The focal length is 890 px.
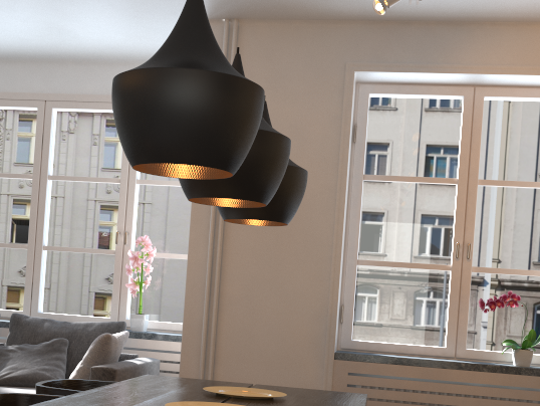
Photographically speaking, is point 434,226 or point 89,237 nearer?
point 434,226

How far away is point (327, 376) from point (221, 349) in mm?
667

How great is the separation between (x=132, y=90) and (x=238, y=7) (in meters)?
3.21

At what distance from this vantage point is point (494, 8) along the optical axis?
16.9 feet

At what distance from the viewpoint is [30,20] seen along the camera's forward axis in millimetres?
5824

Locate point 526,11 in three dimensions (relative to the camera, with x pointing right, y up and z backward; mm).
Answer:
(1413, 1046, -5170)

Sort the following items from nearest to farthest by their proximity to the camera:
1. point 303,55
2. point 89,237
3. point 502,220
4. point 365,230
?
point 303,55 → point 502,220 → point 365,230 → point 89,237

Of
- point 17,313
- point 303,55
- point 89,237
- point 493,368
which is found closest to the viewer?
point 493,368

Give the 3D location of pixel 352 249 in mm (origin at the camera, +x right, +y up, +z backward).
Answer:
(513, -294, -5571)

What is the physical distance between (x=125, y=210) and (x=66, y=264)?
57096 millimetres

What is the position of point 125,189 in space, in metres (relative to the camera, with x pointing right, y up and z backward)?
(-1.06, 0.10, -6.54)

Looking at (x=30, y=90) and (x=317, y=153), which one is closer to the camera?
(x=317, y=153)

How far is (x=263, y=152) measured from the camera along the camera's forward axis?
295cm

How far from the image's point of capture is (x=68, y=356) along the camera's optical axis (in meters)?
5.70

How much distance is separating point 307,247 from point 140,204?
187 ft

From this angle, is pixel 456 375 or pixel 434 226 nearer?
pixel 456 375

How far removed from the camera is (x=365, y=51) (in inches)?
215

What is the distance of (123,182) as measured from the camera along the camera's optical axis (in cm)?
655

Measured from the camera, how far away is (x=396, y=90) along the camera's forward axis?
5656 mm

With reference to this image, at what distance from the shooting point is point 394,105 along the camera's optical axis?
57439 millimetres

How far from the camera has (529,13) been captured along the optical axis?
5.20 metres

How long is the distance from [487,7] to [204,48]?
3170 millimetres

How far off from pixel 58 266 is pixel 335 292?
58837 mm
